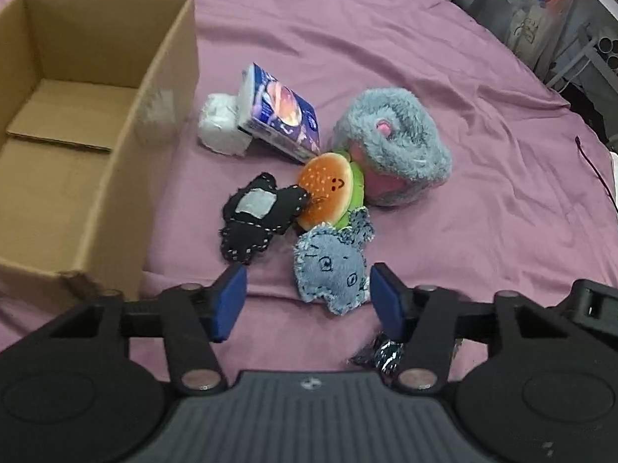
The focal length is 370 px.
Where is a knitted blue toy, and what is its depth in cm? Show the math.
Position in the image: (387, 132)
Edge pixels: (356, 98), (422, 191)
Span in the image = sqrt((422 - 356)^2 + (191 - 98)^2) = 114 px
True span: about 8.2 cm
Depth = focal length * true span / span in the image = 370 * 8.2 / 114 = 26.6 cm
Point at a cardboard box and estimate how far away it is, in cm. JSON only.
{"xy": [46, 136], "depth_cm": 21.9}
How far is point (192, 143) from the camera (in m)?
0.261
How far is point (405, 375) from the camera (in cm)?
6.1
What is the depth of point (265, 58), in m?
0.326
